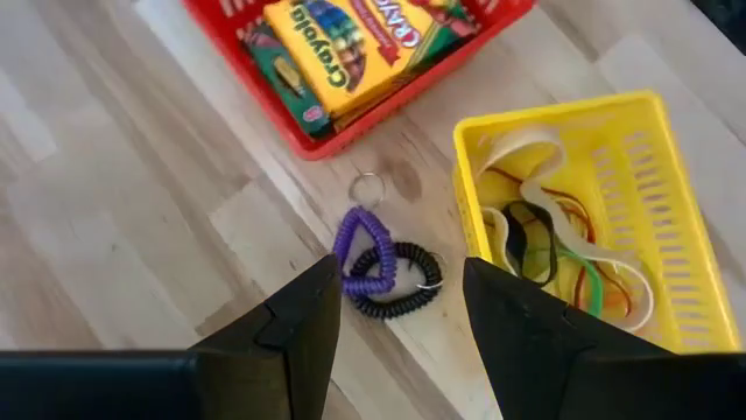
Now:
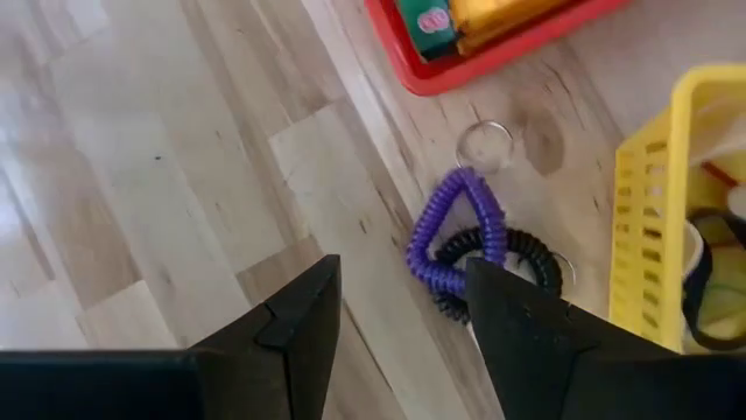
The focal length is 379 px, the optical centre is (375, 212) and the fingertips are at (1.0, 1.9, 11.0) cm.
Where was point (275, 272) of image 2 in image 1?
[228, 317]
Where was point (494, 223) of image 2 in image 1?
[383, 239]
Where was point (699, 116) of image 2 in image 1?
[477, 145]
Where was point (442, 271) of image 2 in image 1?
[360, 282]
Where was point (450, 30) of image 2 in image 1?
[324, 117]
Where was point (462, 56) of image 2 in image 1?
[337, 132]
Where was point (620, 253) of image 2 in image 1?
[469, 240]
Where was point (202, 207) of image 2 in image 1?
[159, 280]
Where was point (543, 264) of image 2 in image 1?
[424, 261]
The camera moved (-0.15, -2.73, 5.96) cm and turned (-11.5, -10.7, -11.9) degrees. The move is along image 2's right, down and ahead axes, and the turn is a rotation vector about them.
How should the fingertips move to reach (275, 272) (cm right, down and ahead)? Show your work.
Match in image 1: (228, 317)
Lens distortion: small
Corrected for the turn = (228, 317) rotated by (11.5, 10.7, 11.9) degrees = (298, 213)
Parallax in y = 213 - 272 = -59 px
Pixels from centre = 213 - 212 = 1 px
Depth = (focal length * move down - pixels from centre * move ahead) / parallax = (379 * (-2.73) - 1 * 5.96) / (-59) = (-1034.67 - 5.96) / (-59) = -1040.63 / (-59) = 17.6 cm
Right of the camera = (x - centre x) * depth / focal length = (275 - 375) * 17.6 / 379 = -4.6 cm
Down from the camera = (y - centre y) * depth / focal length = (272 - 212) * 17.6 / 379 = 2.8 cm
From the fingertips = (right, down, depth) - fingertips = (-4.6, 2.8, 17.6) - (1.0, 1.9, 11.0) = (-5.6, 0.9, 6.6) cm
Between the fingers? no
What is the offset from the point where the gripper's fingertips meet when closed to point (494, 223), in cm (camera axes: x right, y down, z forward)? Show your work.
Match in image 1: (383, 239)
Lens distortion: small
Corrected for the turn = (383, 239) rotated by (11.5, 10.7, 11.9) degrees = (457, 171)
Parallax in y = 171 - 223 = -52 px
Pixels from centre = 171 - 212 = -41 px
Depth = (focal length * move down - pixels from centre * move ahead) / parallax = (379 * (-2.73) - (-41) * 5.96) / (-52) = (-1034.67 - (-244.36)) / (-52) = -790.31 / (-52) = 15.2 cm
Right of the camera = (x - centre x) * depth / focal length = (494 - 375) * 15.2 / 379 = 4.8 cm
Down from the camera = (y - centre y) * depth / focal length = (223 - 212) * 15.2 / 379 = 0.4 cm
From the fingertips = (right, down, depth) - fingertips = (4.8, 0.4, 15.2) - (1.0, 1.9, 11.0) = (3.8, -1.5, 4.2) cm
Between the fingers? no
